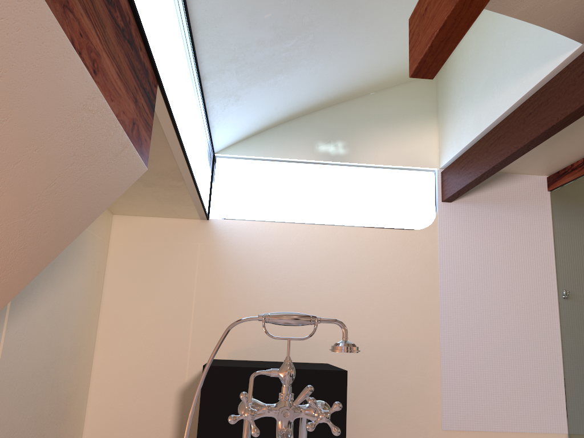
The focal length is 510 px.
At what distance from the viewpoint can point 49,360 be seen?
124 inches

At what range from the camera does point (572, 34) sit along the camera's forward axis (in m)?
2.48

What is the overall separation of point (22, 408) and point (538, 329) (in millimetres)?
3960

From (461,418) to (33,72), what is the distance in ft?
13.5

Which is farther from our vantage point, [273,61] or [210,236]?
[210,236]

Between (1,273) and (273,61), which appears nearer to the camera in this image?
(1,273)

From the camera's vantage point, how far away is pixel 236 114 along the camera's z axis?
13.0 feet

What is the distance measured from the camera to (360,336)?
13.9 feet

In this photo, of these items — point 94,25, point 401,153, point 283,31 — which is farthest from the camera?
point 401,153

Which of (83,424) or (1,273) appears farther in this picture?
(83,424)

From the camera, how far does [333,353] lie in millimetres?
4201

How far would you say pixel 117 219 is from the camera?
428 centimetres

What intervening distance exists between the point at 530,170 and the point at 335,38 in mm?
2266

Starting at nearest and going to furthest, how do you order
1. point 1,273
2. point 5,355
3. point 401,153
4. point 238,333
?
point 1,273 → point 5,355 → point 238,333 → point 401,153

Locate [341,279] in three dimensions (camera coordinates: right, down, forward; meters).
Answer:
(0.42, 0.34, 4.33)

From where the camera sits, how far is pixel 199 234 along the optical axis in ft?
14.1

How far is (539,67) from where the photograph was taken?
308 centimetres

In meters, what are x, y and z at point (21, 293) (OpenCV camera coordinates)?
(-1.44, 0.29, 2.68)

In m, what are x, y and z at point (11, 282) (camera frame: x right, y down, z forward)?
(-0.91, 0.14, 1.65)

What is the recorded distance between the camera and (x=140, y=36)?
169 centimetres

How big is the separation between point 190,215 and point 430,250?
6.88ft

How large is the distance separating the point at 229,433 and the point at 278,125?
2.75 m

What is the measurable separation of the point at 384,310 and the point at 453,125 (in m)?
1.71
